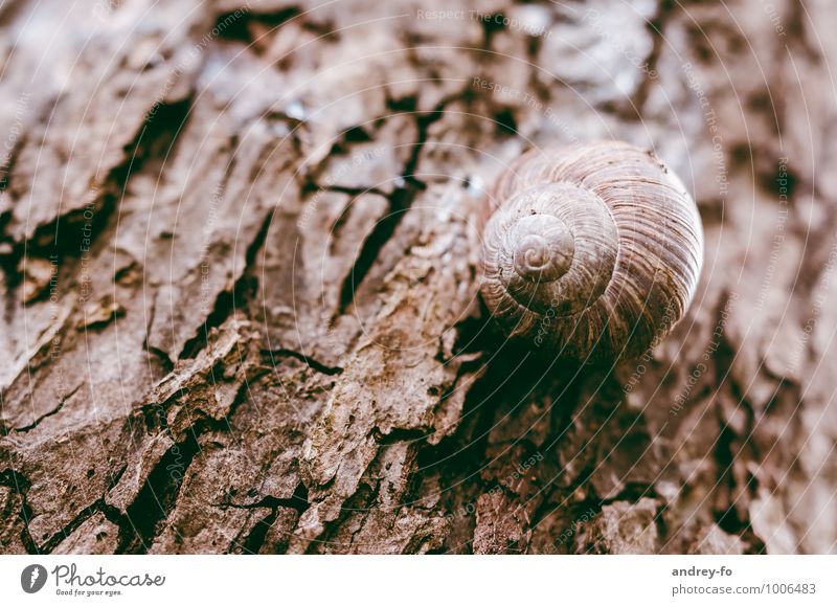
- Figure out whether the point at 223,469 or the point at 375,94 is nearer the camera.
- The point at 223,469
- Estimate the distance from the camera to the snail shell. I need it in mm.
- Approx. 97 millimetres
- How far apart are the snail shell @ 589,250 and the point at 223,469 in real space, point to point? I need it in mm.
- Approx. 71 millimetres
